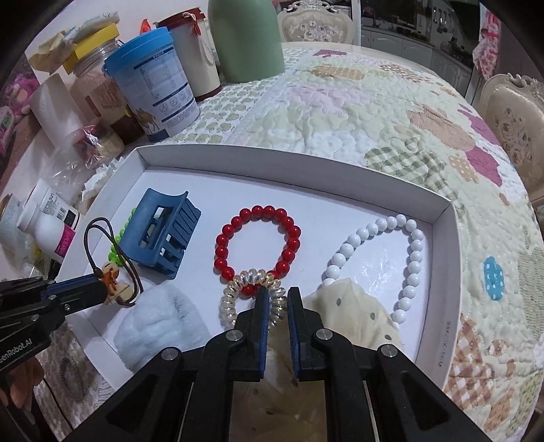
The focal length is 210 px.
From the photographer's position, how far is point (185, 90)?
0.743 feet

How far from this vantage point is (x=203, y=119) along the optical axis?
0.864 feet

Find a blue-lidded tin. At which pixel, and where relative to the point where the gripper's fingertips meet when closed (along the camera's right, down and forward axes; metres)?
(153, 91), offset (-0.161, -0.236, 0.062)

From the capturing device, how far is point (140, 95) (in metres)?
0.188

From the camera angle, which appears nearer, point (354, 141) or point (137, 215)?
point (137, 215)

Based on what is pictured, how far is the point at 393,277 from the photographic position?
128 millimetres

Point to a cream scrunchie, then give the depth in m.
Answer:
(353, 306), 0.097 m

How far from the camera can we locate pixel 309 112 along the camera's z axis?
0.232 metres

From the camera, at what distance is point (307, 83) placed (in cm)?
28.1

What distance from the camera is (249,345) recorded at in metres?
0.076

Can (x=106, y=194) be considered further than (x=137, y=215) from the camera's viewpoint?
Yes

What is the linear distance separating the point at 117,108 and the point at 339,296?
1.366ft

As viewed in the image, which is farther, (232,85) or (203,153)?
(232,85)

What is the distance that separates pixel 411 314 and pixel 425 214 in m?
0.079

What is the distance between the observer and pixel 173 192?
196mm

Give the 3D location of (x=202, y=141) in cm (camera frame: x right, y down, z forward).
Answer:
(-9.0, -12.7, 23.4)

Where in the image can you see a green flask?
[248,37]

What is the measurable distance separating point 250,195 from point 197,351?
134 millimetres

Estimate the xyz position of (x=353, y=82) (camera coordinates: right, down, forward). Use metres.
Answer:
(0.144, -0.286, 0.275)

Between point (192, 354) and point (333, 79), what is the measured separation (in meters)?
0.423

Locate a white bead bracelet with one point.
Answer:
[377,258]

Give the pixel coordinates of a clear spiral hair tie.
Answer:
[251,289]
